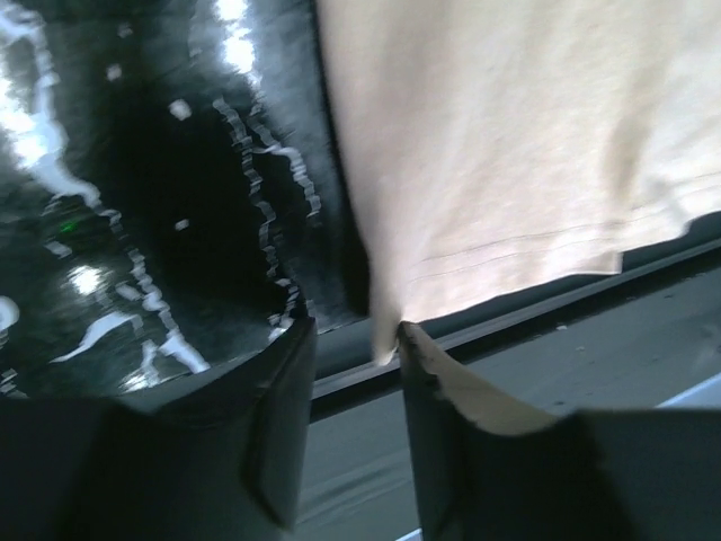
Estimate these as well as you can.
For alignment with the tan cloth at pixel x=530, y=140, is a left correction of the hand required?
No
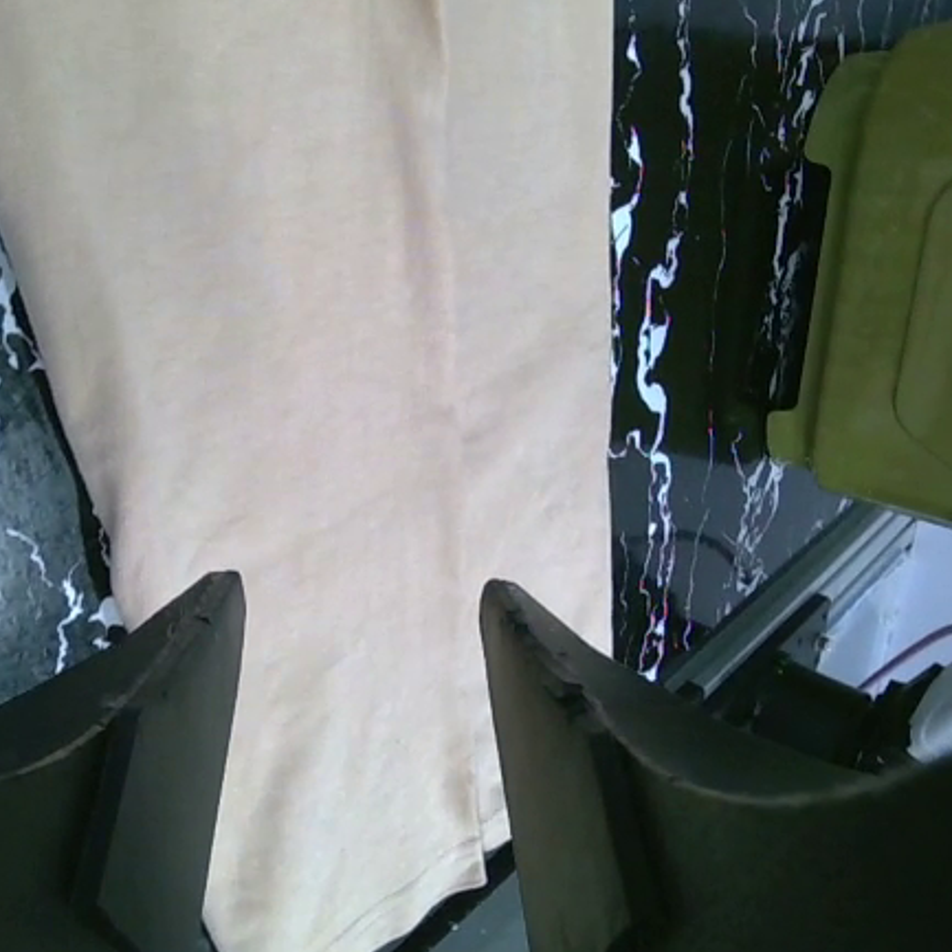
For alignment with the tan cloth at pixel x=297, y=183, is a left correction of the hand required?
Yes
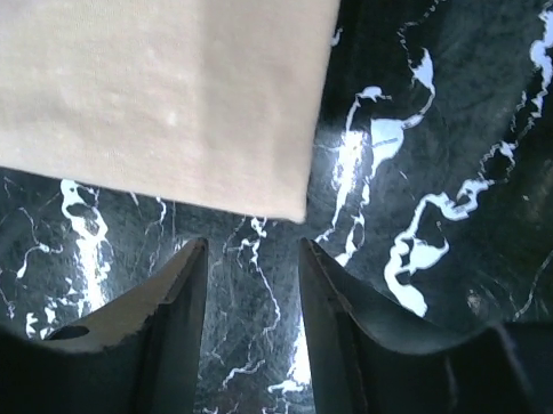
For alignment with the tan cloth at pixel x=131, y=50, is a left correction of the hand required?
Yes
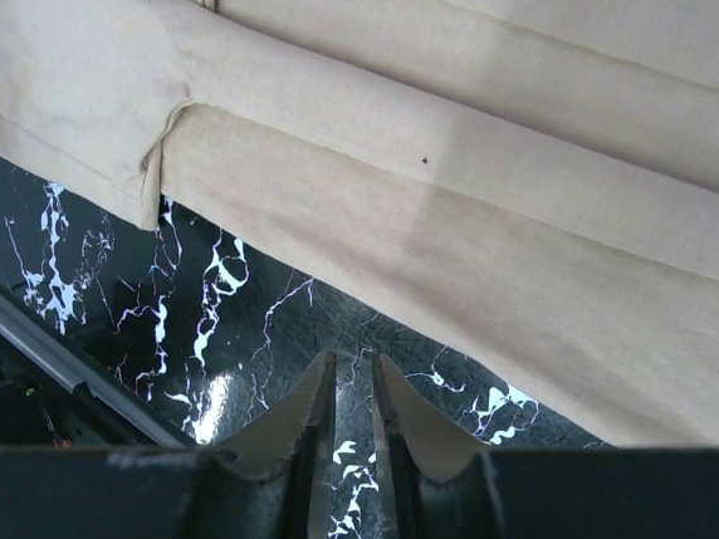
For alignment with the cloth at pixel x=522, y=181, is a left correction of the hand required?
No
